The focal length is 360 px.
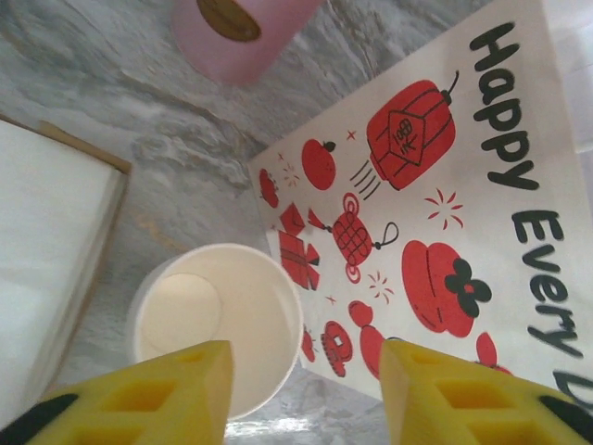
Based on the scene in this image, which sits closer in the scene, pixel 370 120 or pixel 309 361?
pixel 370 120

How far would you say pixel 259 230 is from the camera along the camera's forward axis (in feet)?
1.166

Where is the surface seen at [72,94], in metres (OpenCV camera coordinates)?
(-0.184, -0.104, 0.289)

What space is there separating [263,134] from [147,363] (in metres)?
0.318

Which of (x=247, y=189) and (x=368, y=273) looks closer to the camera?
(x=368, y=273)

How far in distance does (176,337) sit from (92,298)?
74mm

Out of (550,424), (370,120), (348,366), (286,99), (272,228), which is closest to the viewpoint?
(550,424)

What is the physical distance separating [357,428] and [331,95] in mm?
366

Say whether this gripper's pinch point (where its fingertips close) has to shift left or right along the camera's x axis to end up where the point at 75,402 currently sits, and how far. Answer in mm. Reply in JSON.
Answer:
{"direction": "left", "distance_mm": 39}

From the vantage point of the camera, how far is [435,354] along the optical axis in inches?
3.12

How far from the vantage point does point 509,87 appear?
0.466 feet

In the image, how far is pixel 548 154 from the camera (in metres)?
0.136

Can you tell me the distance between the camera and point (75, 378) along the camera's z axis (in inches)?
10.52

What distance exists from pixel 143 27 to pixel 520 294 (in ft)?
1.169

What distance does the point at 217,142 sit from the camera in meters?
0.344

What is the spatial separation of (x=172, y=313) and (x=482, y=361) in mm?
208

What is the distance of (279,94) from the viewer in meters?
0.385

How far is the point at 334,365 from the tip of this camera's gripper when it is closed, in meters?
0.233

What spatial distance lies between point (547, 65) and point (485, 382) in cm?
12.0

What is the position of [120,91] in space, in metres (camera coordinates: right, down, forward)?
(-0.154, -0.112, 0.307)

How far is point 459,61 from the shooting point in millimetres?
156

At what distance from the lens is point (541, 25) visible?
0.421 ft

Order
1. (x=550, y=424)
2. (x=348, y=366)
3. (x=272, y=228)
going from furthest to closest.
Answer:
(x=272, y=228)
(x=348, y=366)
(x=550, y=424)

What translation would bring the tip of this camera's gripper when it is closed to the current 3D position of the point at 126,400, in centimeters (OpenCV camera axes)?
(-3.4, -0.1, -2.5)

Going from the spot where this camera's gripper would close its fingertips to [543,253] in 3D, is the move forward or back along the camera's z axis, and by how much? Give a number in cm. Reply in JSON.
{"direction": "forward", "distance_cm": 5.3}

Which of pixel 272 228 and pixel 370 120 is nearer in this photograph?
pixel 370 120

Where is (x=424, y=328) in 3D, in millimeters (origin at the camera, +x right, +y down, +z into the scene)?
(73, 62, 213)
